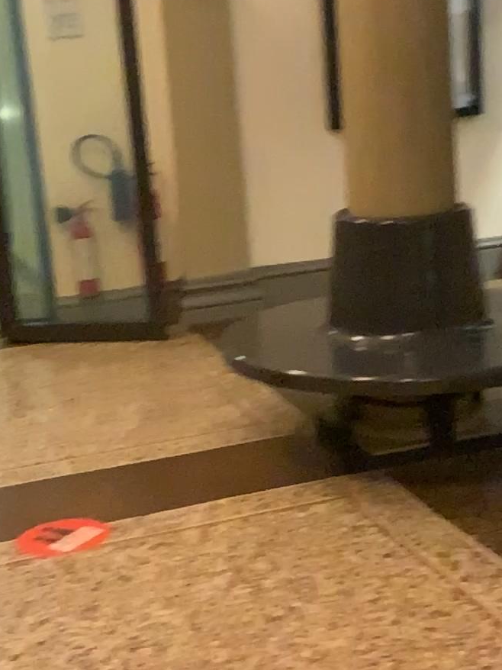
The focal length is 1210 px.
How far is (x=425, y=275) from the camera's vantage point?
13.7ft

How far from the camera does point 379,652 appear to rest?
2.94 m

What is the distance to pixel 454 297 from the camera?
4.21 metres

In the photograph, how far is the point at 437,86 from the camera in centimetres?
414

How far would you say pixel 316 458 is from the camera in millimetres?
4301

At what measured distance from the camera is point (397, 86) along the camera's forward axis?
408 centimetres

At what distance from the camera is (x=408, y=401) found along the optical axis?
415cm

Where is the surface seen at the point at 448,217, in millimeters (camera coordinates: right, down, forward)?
(689, -408, 4222)

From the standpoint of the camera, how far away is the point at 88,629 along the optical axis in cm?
318

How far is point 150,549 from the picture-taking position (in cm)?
366
